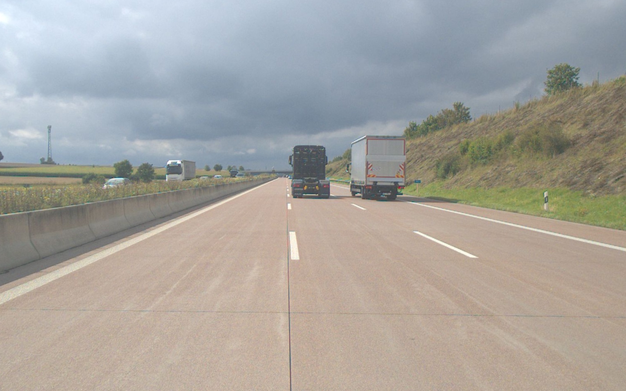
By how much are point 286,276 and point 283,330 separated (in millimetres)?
3315

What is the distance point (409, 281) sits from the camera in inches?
391

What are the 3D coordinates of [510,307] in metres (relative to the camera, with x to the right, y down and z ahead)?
(2.32, 1.25, 7.98)

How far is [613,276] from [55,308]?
26.8 ft

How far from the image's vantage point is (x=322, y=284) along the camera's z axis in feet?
31.2

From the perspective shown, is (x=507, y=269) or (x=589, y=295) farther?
(x=507, y=269)

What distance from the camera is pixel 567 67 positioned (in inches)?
3105

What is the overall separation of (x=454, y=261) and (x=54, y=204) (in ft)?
26.4

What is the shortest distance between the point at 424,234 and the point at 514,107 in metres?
65.9

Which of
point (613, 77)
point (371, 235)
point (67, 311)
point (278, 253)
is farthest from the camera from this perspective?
point (613, 77)

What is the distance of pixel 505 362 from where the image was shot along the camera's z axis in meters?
5.69

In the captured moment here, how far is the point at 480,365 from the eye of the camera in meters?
5.63

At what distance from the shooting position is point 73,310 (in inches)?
296

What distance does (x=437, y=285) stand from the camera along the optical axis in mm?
9477

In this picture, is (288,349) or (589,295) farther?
(589,295)

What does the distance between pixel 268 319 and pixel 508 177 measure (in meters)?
45.4

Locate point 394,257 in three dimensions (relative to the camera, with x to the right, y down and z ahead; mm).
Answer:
(1514, 1100, 12533)

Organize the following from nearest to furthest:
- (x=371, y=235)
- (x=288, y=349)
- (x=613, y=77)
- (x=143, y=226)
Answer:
(x=288, y=349) < (x=371, y=235) < (x=143, y=226) < (x=613, y=77)

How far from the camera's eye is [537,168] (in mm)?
47039

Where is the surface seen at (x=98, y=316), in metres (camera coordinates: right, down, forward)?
(-2.32, 1.24, 7.15)

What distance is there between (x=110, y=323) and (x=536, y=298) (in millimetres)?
5204

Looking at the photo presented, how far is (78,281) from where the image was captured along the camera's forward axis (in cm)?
941

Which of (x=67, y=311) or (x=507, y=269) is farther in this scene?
(x=507, y=269)
